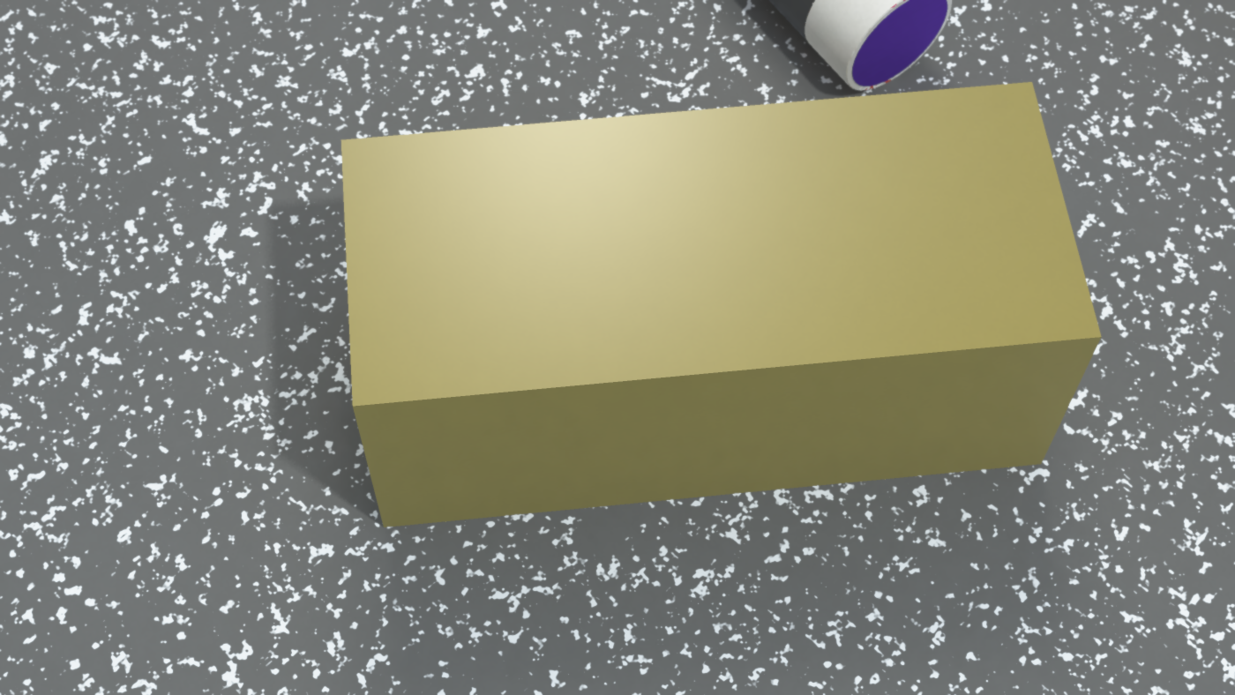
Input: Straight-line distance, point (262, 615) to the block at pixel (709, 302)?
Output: ~3.7 inches
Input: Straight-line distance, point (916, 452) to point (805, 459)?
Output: ~0.8 inches
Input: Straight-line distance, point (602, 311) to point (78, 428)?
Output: ~4.1 inches
